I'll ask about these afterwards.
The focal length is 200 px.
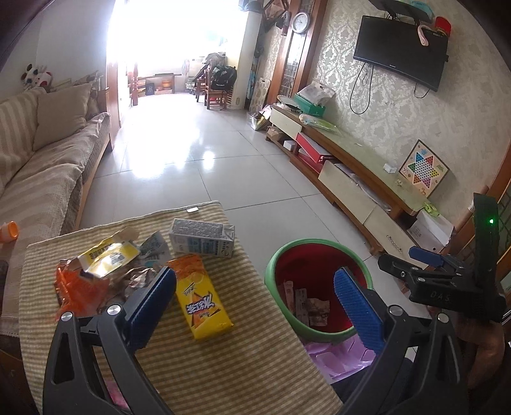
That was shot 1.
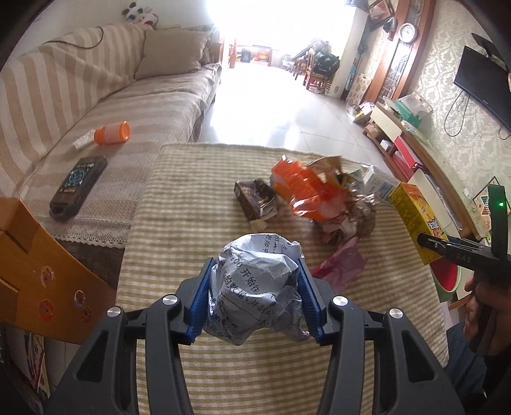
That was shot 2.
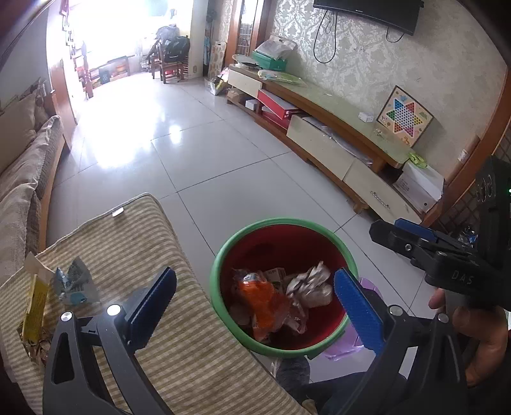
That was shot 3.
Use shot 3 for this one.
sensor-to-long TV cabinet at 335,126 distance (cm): 90.1
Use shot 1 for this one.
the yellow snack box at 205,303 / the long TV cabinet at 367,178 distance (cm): 109.9
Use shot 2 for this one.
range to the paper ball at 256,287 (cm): 8.7
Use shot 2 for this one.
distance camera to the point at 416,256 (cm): 29.1
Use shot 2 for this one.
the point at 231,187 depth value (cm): 31.7
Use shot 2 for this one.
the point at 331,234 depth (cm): 25.3
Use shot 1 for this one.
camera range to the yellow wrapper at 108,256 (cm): 22.5
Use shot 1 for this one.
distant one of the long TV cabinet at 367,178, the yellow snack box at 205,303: long TV cabinet
